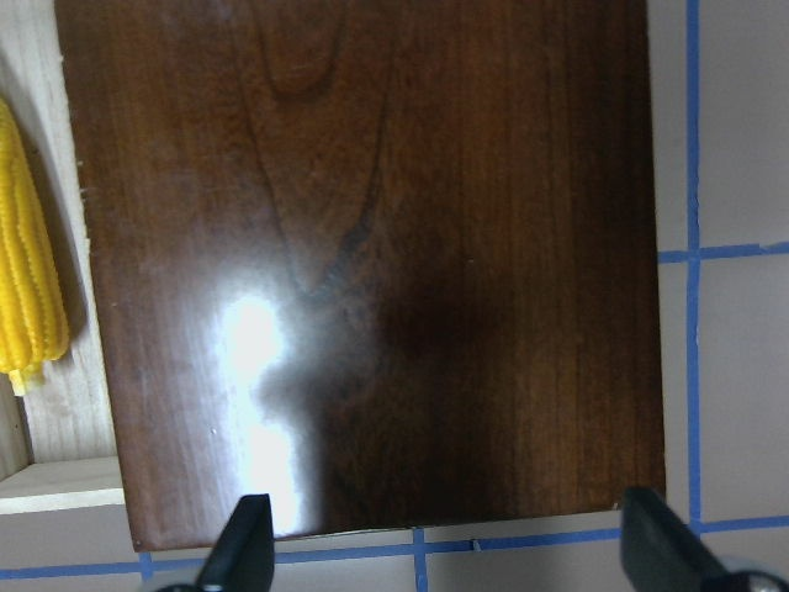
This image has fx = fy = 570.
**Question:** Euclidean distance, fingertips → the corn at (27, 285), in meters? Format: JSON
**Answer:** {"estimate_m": 0.279}

